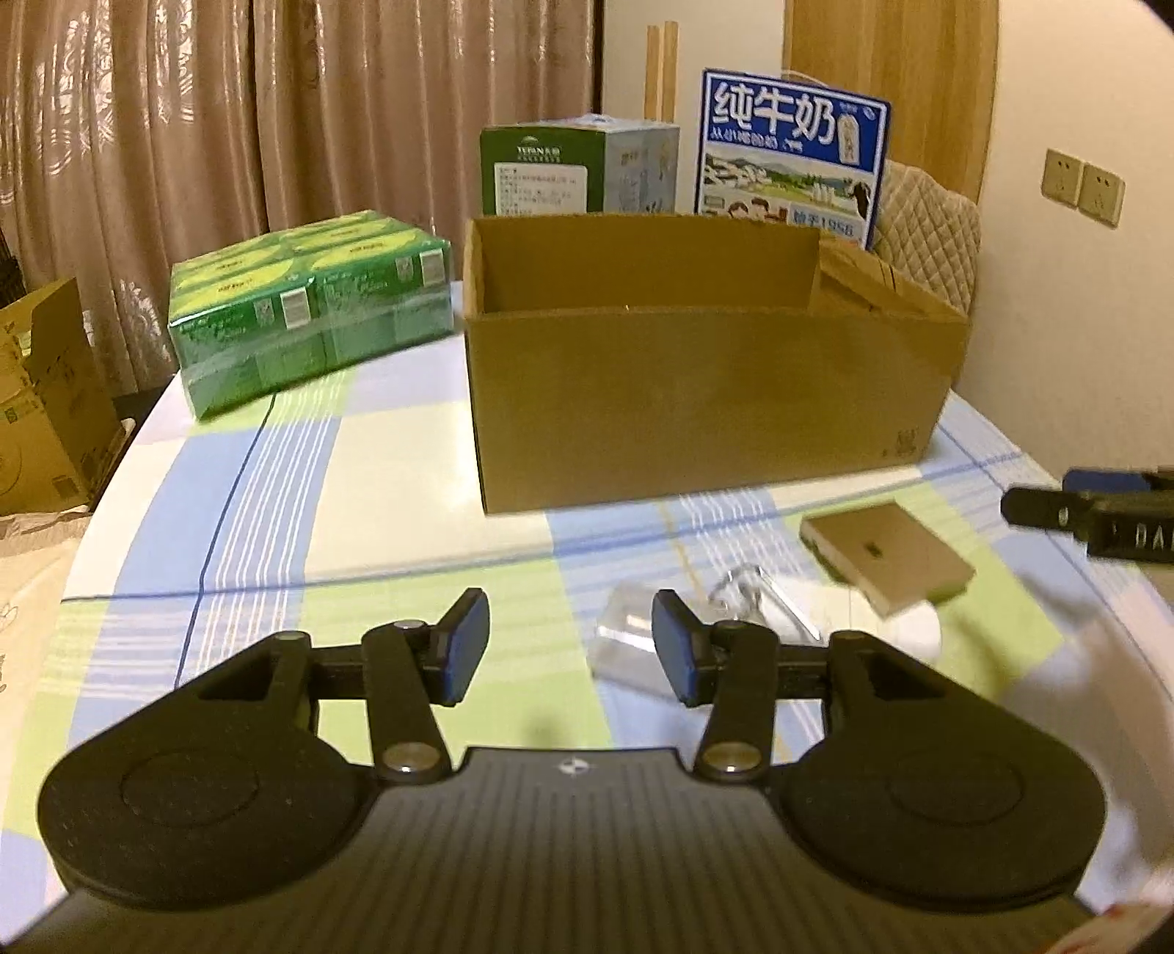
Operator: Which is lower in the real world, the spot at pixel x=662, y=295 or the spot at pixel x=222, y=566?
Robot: The spot at pixel x=222, y=566.
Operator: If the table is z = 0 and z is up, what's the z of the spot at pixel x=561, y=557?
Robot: 0.0 inches.
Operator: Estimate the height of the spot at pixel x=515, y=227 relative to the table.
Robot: 4.7 inches.
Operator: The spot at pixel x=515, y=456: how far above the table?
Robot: 1.7 inches.
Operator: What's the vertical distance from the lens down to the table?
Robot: 9.0 inches.
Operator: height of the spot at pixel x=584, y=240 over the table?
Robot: 4.2 inches.
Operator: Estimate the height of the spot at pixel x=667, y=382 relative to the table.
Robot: 3.3 inches.
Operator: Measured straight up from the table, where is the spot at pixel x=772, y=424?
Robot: 2.1 inches.
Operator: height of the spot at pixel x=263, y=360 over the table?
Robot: 1.5 inches.
